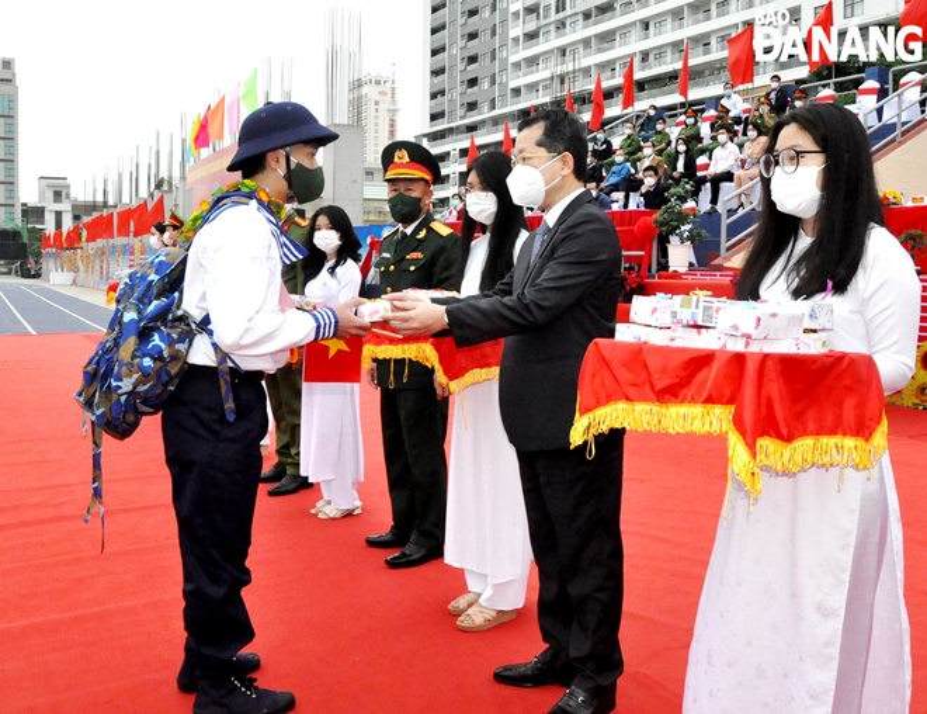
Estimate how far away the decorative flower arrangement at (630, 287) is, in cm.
871.9
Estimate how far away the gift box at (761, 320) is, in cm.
161.8
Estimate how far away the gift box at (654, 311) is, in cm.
177.6
